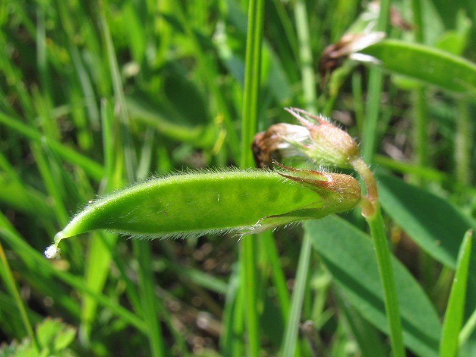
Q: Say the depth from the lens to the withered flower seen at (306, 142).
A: 0.095m
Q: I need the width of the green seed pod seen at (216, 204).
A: 0.006m
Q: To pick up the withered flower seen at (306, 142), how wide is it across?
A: 0.005m
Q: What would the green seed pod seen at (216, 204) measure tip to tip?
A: 0.030m
